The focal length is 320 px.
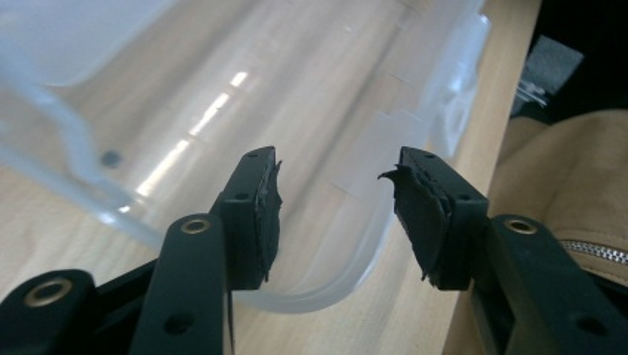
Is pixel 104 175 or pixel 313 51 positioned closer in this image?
pixel 104 175

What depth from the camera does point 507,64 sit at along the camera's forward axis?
0.317 m

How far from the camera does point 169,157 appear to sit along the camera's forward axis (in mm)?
216

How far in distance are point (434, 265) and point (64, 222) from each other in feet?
0.687

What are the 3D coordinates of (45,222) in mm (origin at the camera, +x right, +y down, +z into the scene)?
(-158, 27, 188)

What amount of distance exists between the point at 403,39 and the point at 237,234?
282 mm

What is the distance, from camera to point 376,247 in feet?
0.730

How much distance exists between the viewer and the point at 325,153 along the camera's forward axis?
240 mm

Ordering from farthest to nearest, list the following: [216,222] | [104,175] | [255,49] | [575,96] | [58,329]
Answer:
[575,96] > [255,49] > [104,175] > [216,222] > [58,329]

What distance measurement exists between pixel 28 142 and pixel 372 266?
0.237 m

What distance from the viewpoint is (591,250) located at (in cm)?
19.3

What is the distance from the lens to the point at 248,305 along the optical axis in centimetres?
19.2

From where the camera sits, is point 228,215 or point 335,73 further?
point 335,73

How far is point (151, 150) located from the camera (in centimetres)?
21.5

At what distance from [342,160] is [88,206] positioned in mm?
170

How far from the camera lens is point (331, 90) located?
262 millimetres

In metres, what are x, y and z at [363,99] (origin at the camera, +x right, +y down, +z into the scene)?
(0.042, -0.064, 0.265)
